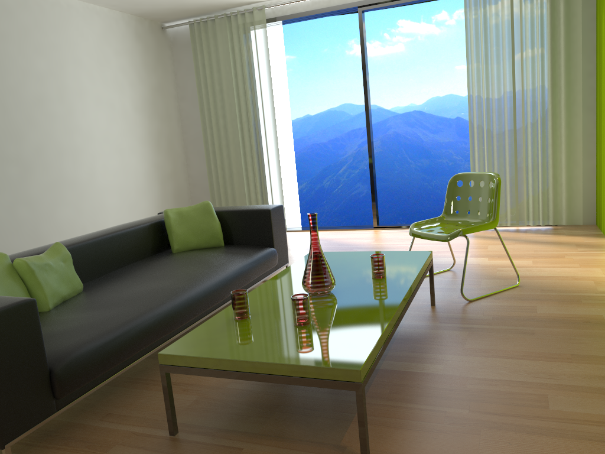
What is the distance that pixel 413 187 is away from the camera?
39.0 feet

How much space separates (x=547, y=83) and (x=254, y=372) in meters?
4.42

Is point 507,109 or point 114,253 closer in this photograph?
point 114,253

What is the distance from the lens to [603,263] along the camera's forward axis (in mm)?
3824

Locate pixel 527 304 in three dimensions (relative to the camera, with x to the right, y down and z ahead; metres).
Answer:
(1.35, 0.46, 3.15)

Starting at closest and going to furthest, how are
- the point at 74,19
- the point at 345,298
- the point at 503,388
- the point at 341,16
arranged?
the point at 503,388
the point at 345,298
the point at 74,19
the point at 341,16

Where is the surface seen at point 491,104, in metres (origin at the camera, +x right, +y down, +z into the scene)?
(1.88, -1.22, 5.21)

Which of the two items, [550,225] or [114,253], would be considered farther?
[550,225]

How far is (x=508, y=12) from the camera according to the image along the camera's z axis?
16.3ft

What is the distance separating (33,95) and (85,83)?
2.20 ft

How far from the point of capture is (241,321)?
2.29m

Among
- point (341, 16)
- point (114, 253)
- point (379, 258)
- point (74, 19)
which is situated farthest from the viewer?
point (341, 16)

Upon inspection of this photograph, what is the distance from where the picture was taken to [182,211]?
3885 mm

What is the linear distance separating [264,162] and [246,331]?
4.24 m

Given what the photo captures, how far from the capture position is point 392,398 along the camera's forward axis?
7.21 ft

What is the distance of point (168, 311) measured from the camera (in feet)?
8.64

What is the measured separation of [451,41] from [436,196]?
3.32m

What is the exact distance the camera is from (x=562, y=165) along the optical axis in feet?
16.6

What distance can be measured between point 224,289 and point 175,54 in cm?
438

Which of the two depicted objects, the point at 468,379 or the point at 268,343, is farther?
the point at 468,379

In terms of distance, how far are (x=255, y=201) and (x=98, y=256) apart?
321 cm

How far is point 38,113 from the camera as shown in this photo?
467cm

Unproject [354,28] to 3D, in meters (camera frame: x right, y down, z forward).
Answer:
(1.14, -4.38, 11.54)
